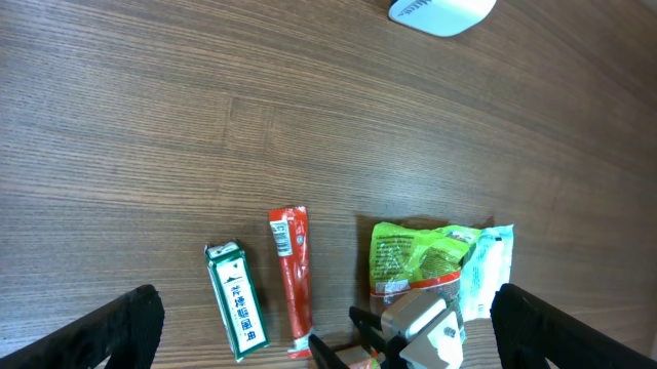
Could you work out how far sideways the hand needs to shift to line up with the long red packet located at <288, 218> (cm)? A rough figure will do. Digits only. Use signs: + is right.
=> -4
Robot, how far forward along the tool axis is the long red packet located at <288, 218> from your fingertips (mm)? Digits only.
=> 190
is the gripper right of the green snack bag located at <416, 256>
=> no
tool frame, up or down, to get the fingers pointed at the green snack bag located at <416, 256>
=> down
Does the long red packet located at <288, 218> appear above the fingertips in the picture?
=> yes
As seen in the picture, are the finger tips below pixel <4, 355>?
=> no
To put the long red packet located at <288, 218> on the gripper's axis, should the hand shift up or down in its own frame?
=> down
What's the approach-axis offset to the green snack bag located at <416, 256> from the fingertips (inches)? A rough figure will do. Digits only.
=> 9
